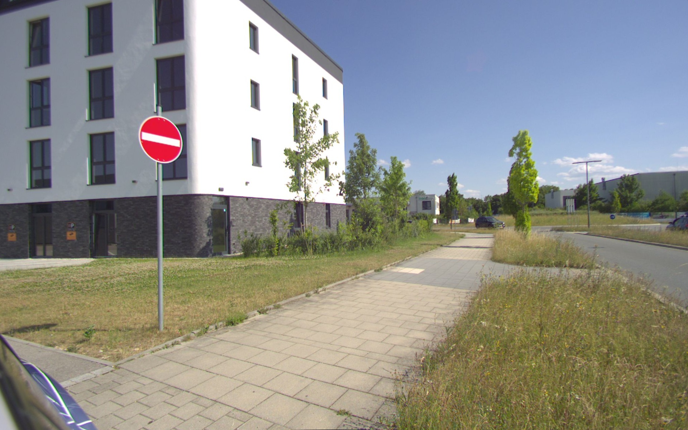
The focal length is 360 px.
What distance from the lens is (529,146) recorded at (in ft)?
61.1

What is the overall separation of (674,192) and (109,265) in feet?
326

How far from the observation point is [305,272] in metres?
9.41

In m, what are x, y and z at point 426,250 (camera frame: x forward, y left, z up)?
(16.67, -4.12, -1.65)

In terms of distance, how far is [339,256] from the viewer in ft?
45.3

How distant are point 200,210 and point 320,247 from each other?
6184 mm

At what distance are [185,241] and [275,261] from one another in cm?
609

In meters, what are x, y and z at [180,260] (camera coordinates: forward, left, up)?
(15.73, 6.97, -1.99)

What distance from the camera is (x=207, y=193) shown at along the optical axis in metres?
16.7

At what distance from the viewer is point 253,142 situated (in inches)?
796

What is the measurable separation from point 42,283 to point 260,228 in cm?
1125

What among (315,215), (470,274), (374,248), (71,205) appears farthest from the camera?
(315,215)

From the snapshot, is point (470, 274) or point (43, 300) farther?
point (470, 274)

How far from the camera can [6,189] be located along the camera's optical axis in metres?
19.4

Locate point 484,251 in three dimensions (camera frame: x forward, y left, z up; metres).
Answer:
(16.95, -6.91, -1.74)

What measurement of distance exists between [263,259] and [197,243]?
186 inches

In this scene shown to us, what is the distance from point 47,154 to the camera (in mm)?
19378

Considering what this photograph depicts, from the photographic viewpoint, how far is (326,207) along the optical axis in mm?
28348

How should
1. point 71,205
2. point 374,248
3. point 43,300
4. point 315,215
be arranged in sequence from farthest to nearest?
point 315,215
point 71,205
point 374,248
point 43,300

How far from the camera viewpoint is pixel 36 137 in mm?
18867

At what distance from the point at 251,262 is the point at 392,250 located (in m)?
6.69

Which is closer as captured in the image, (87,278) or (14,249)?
(87,278)

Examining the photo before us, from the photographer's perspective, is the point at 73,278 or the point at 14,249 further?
the point at 14,249
